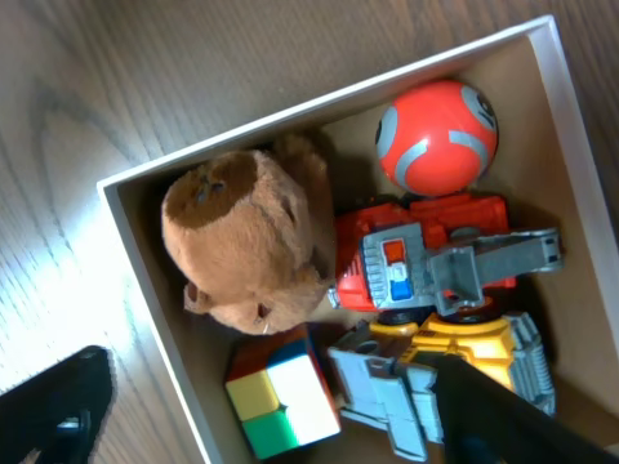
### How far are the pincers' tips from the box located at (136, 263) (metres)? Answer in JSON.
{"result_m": 0.10}

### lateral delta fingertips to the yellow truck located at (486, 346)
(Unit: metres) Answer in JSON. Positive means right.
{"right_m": 0.10}

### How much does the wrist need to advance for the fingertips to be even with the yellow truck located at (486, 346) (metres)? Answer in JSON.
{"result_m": 0.08}

